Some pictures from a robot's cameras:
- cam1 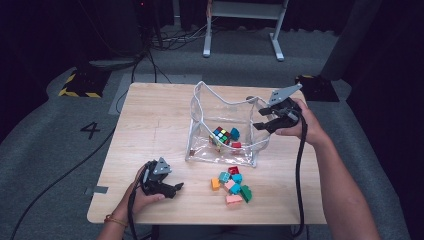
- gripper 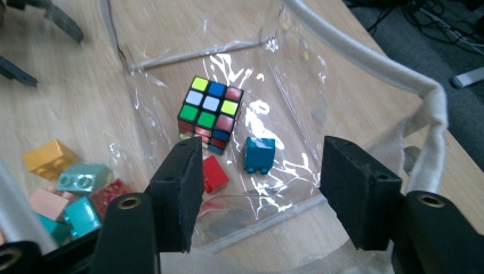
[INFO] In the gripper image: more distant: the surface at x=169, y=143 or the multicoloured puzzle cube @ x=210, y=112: the surface at x=169, y=143
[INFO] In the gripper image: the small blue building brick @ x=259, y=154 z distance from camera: 27.2 cm
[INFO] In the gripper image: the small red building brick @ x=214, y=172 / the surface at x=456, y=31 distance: 198.7 cm
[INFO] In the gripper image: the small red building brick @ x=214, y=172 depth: 25.5 cm
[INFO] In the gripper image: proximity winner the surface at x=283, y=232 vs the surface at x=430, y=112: the surface at x=430, y=112
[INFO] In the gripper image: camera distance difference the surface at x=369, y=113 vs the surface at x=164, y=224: 28.1 cm
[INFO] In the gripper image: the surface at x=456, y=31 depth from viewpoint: 152.6 cm
